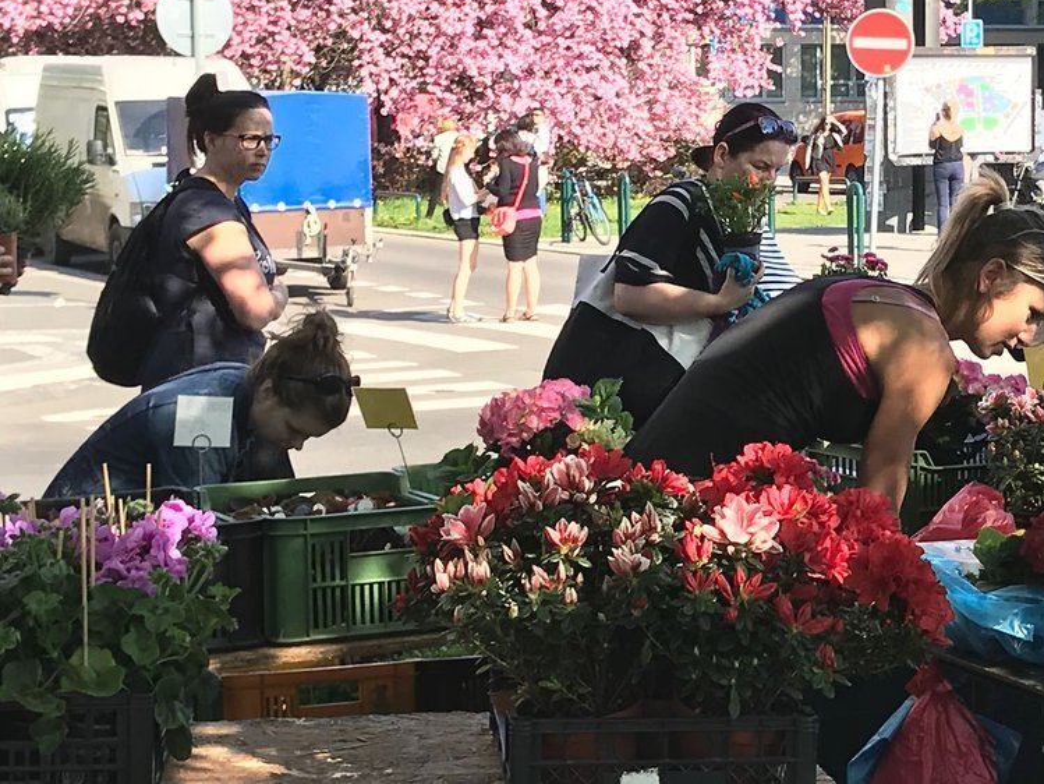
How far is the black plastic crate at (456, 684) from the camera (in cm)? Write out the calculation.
Opposite edges: (414, 684), (486, 685)
Physical size ≈ 13.7 cm
Apparent size = √((486 − 414)² + (685 − 684)²) = 72 px
Focal length ≈ 2180 px
Distance from the camera = focal length × physical size / apparent size = 2180 × 13.7 / 72 = 414.8 cm
